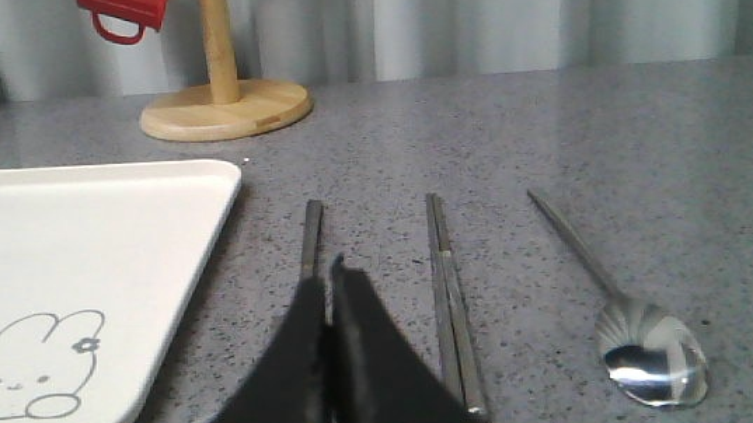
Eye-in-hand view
Which way must you shift to be aligned with the tray at pixel 34,286: left or right? left
Based on the wrist camera, what up or down move of the end effector aligns it with the slim silver utensil at pixel 463,383 in cm? 10.6 cm down
I need the approach-axis distance from the fingertips to the tray at pixel 34,286. [cm] about 20.3 cm
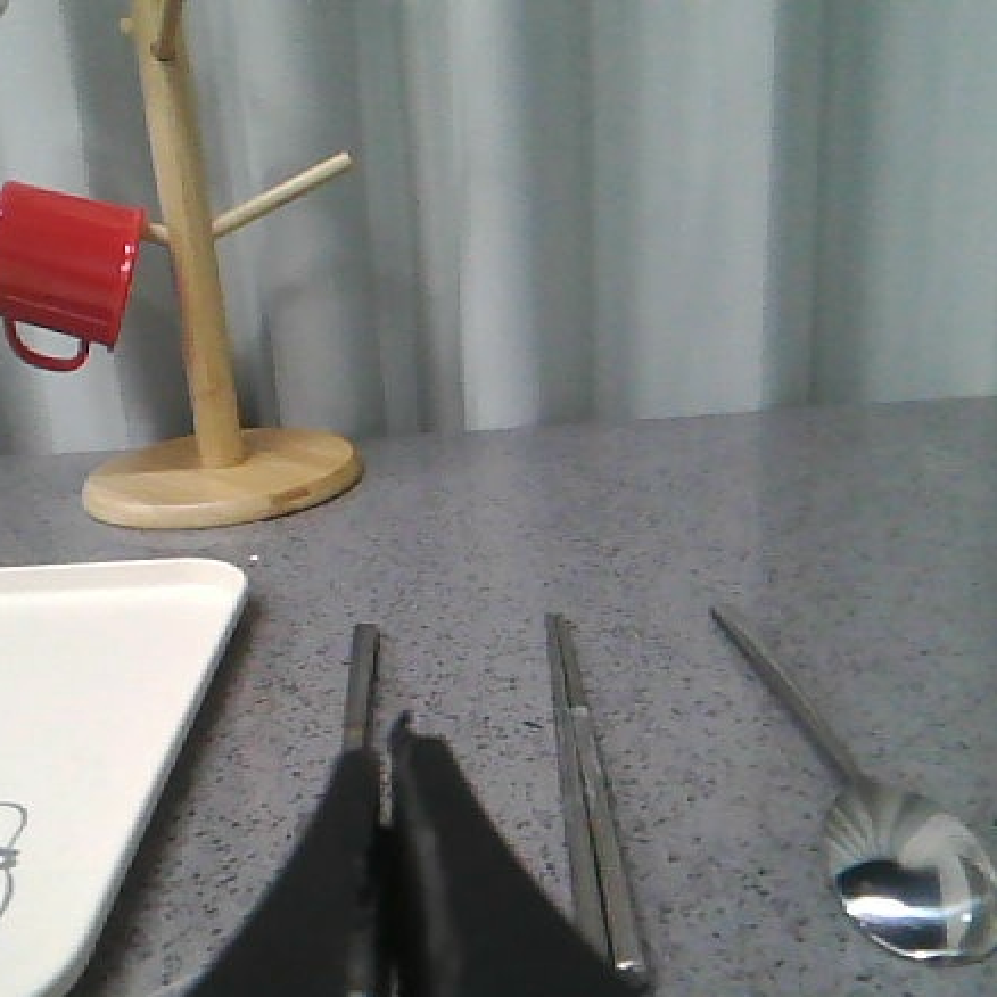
Which way must you shift to be aligned with the slim silver utensil at pixel 604,909: left or right? right
Based on the wrist camera, what up or down move of the end effector aligns it with the slim silver utensil at pixel 604,909 in cm? 10.8 cm down
I need the approach-axis distance from the fingertips to the slim silver utensil at pixel 604,909. [cm] about 11.9 cm
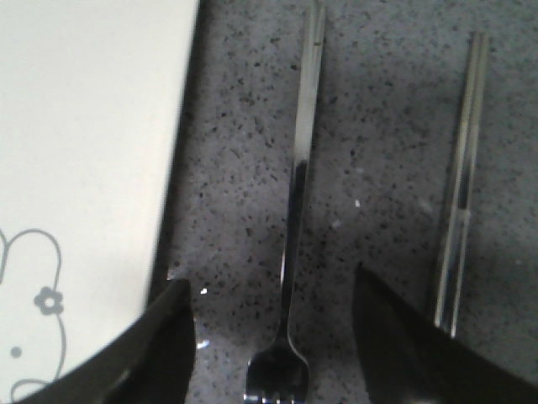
Which way must you shift to be aligned with the slim silver utensil at pixel 450,261: left or right? right
I need the approach-axis distance from the fingertips to the slim silver utensil at pixel 450,261. [cm] about 5.4 cm
